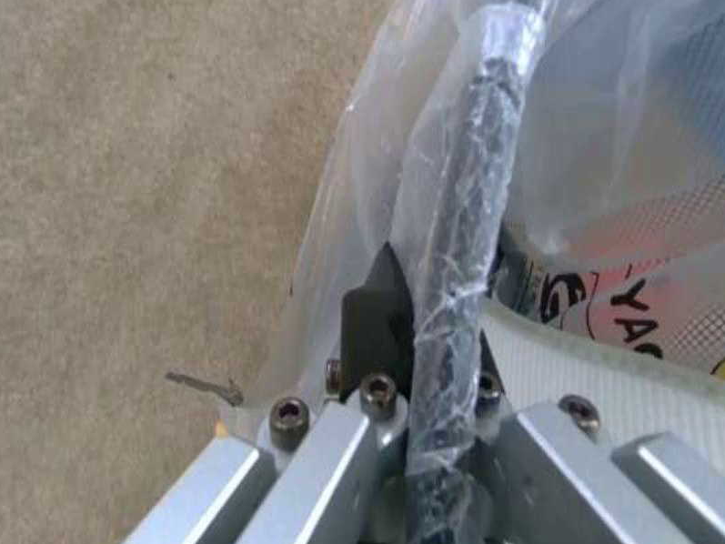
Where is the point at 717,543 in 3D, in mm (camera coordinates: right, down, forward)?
(54, 31, 68)

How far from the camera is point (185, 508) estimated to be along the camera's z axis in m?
0.072

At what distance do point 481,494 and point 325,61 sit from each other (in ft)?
1.472

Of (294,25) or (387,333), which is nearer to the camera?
(387,333)

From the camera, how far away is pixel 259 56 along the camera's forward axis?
0.462 meters

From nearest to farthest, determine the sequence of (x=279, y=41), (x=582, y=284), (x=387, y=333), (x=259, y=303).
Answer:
(x=387, y=333), (x=582, y=284), (x=259, y=303), (x=279, y=41)

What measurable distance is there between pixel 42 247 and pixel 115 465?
147mm

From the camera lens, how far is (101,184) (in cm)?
38.4

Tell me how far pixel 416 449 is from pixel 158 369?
0.328m

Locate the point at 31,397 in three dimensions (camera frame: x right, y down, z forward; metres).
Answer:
(-0.255, 0.072, 0.336)

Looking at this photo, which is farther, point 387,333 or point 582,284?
point 582,284

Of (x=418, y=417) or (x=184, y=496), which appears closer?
(x=184, y=496)

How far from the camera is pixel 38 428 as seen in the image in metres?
0.335

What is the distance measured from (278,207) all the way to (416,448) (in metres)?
0.360

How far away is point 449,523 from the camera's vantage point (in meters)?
0.091

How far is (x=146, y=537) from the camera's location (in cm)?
6.7

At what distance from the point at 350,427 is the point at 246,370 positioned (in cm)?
31.5

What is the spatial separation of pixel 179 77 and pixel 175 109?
0.087 feet

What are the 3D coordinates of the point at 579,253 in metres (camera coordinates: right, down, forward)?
(0.117, -0.008, 0.239)

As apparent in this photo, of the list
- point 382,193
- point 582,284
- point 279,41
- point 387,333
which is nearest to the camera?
point 387,333

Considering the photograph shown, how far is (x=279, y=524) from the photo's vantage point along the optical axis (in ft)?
0.224

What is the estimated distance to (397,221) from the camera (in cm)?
15.0

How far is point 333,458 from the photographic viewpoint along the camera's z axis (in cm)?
8.0
